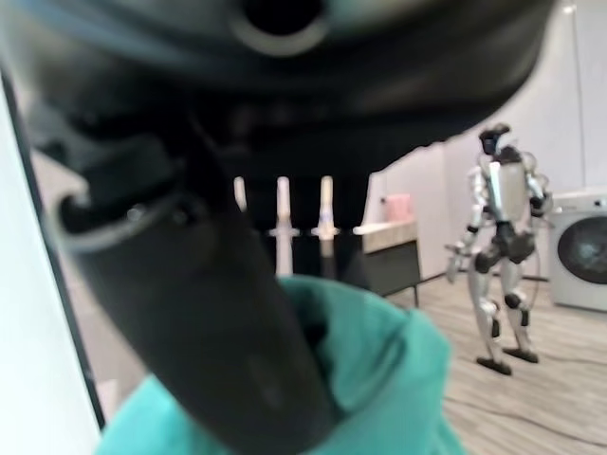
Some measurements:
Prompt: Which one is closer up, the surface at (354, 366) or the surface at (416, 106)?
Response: The surface at (416, 106)

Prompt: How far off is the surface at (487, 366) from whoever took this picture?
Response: ~130.3cm

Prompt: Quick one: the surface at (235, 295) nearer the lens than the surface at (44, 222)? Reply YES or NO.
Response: YES

